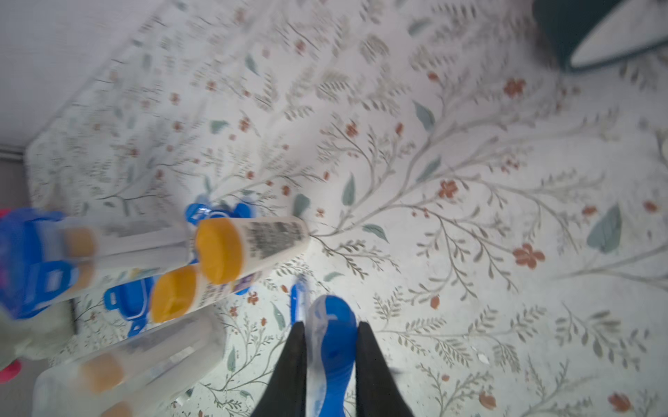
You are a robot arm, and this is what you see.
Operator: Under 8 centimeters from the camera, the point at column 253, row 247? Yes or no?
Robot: no
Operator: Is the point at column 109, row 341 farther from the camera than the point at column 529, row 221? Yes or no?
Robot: yes
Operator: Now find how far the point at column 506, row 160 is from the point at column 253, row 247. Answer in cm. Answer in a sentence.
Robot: The estimated distance from the point at column 506, row 160 to the point at column 253, row 247 is 21.5 centimeters.
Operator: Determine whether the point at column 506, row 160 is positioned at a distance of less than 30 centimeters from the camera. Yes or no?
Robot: yes
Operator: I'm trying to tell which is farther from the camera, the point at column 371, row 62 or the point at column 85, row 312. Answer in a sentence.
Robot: Of the point at column 371, row 62 and the point at column 85, row 312, the more remote from the camera is the point at column 85, row 312.
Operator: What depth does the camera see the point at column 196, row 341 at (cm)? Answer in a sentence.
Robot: Relative to the camera, the point at column 196, row 341 sits at a depth of 27.9 centimeters.
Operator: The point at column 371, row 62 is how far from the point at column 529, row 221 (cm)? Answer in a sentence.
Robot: Going straight from the point at column 529, row 221 to the point at column 371, row 62 covers 19.8 centimeters.
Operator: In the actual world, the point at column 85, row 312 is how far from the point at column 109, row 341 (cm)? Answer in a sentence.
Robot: The 3D distance between the point at column 85, row 312 and the point at column 109, row 341 comes to 8.5 centimeters.
